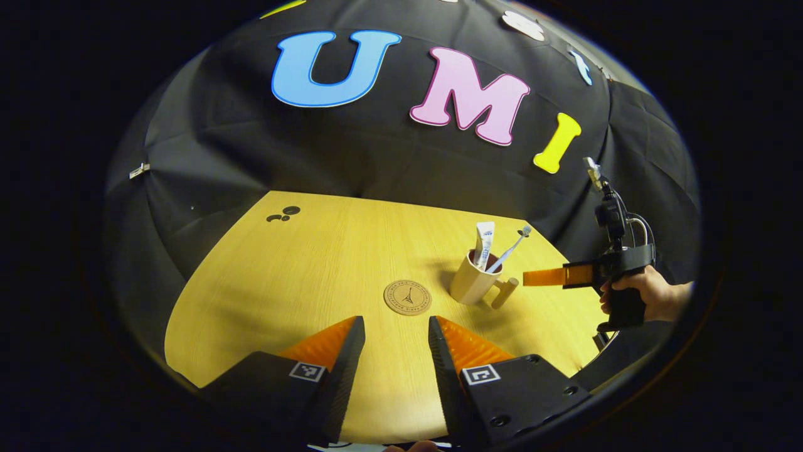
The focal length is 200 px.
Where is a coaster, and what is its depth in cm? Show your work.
Pixel: (408, 297)
Opposite edges: (383, 295), (432, 301)
Size in the image = sqrt((432 - 383)^2 + (301 - 295)^2) = 49 px
Physical size ≈ 9.4 cm
Depth = focal length * physical size / size in the image = 200 * 9.4 / 49 = 38.4 cm
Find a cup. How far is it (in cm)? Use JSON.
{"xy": [472, 280], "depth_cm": 34.4}
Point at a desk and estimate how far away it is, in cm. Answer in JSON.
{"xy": [301, 270], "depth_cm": 36.6}
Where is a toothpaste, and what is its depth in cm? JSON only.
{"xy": [483, 242], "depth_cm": 33.8}
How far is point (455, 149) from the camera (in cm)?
56.6
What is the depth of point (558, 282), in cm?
20.5
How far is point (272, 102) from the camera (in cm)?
36.3
